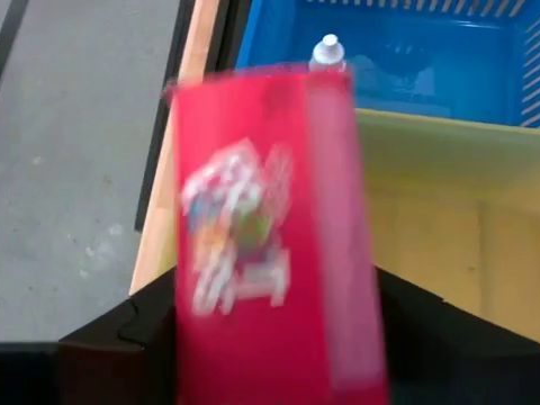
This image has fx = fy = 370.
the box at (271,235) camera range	0.067 m
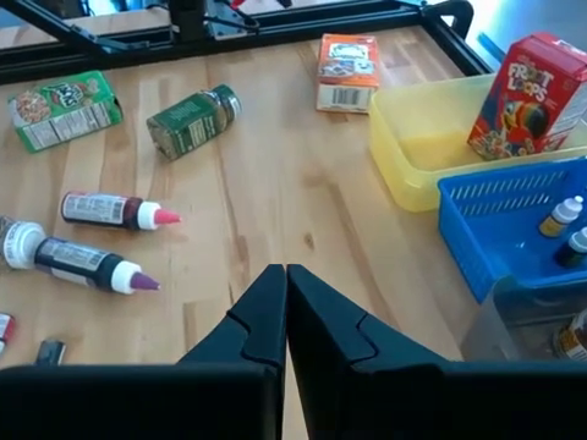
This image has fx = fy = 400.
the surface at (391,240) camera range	0.399 m
